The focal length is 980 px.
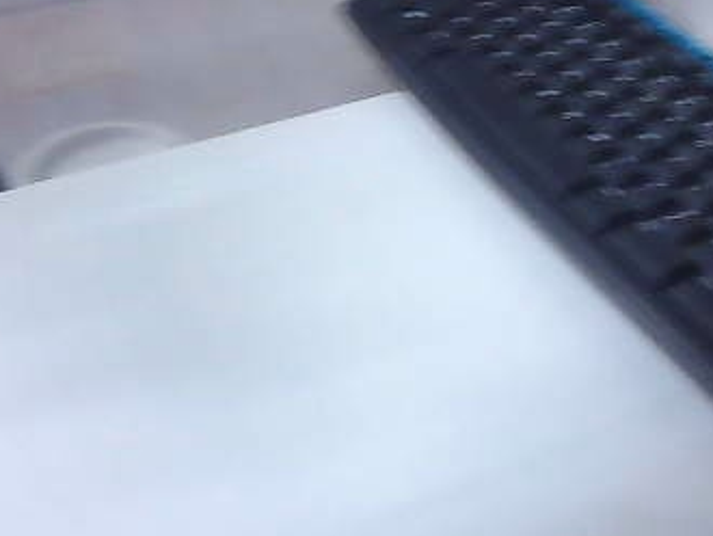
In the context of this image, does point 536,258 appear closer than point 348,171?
Yes

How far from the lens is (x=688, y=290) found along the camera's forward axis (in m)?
0.333

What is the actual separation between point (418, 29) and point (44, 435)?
0.258 meters

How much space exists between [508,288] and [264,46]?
301 mm

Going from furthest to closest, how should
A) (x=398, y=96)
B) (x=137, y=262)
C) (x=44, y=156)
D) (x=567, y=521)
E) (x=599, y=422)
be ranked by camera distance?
1. (x=44, y=156)
2. (x=398, y=96)
3. (x=137, y=262)
4. (x=599, y=422)
5. (x=567, y=521)

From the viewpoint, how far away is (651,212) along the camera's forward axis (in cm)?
36.4

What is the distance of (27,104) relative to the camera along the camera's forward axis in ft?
1.851

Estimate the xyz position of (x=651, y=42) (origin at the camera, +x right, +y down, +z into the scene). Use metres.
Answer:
(0.143, -0.110, 0.460)

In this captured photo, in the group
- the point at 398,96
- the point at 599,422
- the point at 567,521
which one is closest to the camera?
the point at 567,521

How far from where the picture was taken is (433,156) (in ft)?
1.421

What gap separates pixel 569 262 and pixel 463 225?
0.047 metres

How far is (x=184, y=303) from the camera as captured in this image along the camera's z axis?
0.371m

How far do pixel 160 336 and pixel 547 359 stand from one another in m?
0.137

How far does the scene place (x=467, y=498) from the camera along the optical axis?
30.5cm

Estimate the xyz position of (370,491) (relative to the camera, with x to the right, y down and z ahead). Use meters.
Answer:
(0.005, 0.069, 0.309)

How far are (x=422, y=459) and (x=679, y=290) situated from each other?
4.19 inches

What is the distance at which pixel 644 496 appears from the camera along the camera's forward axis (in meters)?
0.303

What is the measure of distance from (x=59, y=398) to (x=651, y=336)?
20.4 centimetres

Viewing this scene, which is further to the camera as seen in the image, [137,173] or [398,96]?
[398,96]

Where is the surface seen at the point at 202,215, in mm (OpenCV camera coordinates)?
(-62, -22, 407)

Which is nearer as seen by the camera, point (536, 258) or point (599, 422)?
point (599, 422)

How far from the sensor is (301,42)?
0.610 m

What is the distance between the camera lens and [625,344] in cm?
34.8
